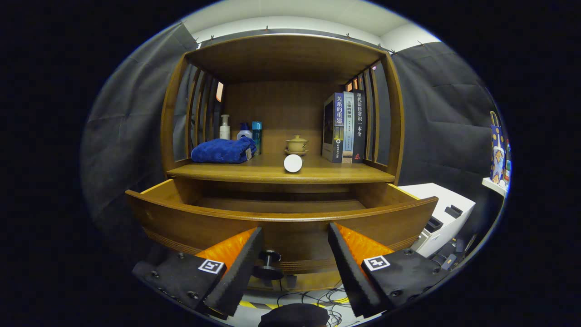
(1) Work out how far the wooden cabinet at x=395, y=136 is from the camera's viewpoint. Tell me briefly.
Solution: The camera sees the wooden cabinet at x=395, y=136 at a depth of 0.278 metres.
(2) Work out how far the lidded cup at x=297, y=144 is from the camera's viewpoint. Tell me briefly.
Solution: The camera sees the lidded cup at x=297, y=144 at a depth of 0.532 metres.
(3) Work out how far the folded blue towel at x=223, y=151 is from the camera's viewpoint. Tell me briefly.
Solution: The camera sees the folded blue towel at x=223, y=151 at a depth of 0.374 metres.
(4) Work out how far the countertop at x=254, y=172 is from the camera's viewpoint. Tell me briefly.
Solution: The camera sees the countertop at x=254, y=172 at a depth of 0.307 metres.
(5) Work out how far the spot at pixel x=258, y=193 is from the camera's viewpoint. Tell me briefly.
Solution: The camera sees the spot at pixel x=258, y=193 at a depth of 0.472 metres.
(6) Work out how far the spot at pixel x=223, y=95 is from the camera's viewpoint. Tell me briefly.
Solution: The camera sees the spot at pixel x=223, y=95 at a depth of 0.528 metres.
